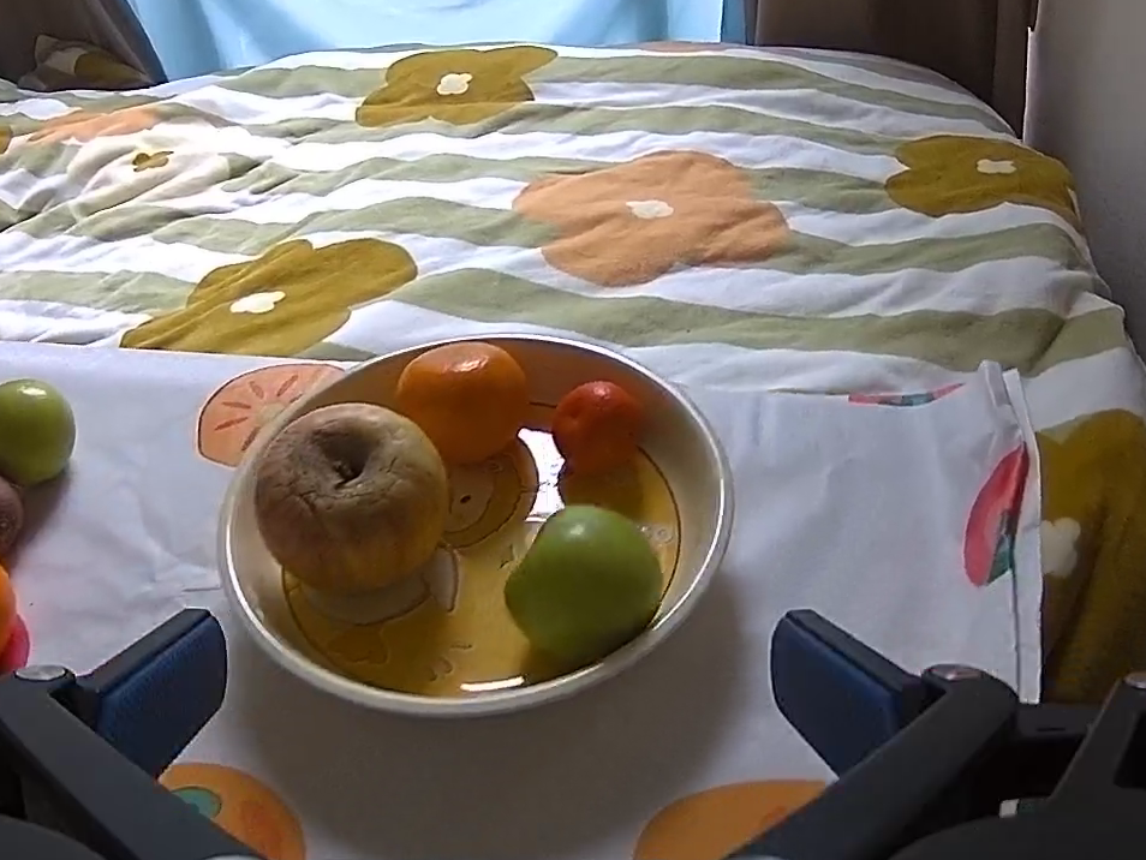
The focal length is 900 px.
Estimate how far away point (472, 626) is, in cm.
33.1
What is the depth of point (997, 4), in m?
1.18
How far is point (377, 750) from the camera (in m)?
0.30
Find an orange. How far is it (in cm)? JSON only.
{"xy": [469, 393], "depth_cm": 37.8}
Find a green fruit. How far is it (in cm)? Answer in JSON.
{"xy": [589, 583], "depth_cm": 28.8}
